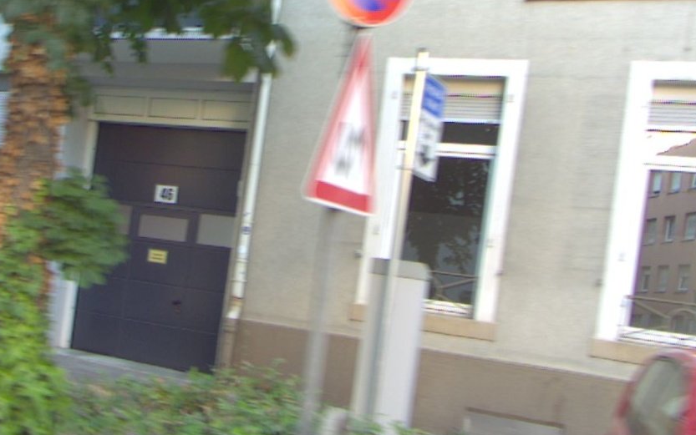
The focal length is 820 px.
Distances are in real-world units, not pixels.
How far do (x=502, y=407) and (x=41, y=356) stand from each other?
234 inches

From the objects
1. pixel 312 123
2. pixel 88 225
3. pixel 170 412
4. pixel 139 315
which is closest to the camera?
pixel 88 225

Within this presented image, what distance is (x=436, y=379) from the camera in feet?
29.2

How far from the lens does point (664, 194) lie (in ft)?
52.4

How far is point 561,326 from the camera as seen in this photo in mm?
8743

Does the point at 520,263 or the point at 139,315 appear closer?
the point at 520,263

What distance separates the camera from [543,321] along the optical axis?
28.8 ft

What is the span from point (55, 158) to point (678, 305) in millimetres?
6764

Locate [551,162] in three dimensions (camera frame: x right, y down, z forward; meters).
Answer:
(1.98, -0.51, 8.92)

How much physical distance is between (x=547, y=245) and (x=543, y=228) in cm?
18

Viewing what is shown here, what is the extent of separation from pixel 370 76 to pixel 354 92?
0.18 metres

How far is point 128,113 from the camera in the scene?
10.8 m

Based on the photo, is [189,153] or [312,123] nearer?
[312,123]

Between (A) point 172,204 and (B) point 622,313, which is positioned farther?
(A) point 172,204

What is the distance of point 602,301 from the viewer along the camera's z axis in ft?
28.4

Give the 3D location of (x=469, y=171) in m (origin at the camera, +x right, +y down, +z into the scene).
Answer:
(2.12, -0.78, 15.84)

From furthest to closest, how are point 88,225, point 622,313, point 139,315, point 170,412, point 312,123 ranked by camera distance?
point 139,315
point 312,123
point 622,313
point 170,412
point 88,225

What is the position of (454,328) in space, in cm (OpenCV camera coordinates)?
(107, 113, 895)

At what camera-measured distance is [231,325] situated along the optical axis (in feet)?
30.7

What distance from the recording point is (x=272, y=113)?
9721 mm

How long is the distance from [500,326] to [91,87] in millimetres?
5932

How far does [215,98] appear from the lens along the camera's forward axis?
10.4m

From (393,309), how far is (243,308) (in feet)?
11.7
